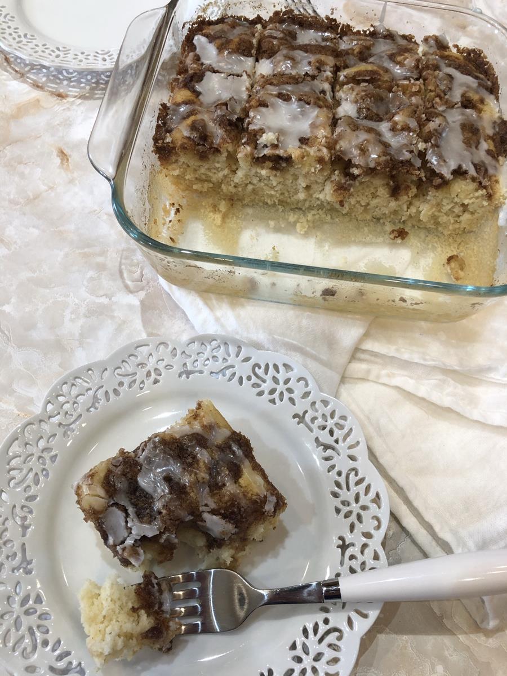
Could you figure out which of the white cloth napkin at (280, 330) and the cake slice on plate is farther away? the white cloth napkin
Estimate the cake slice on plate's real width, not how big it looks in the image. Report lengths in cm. 6.5 cm
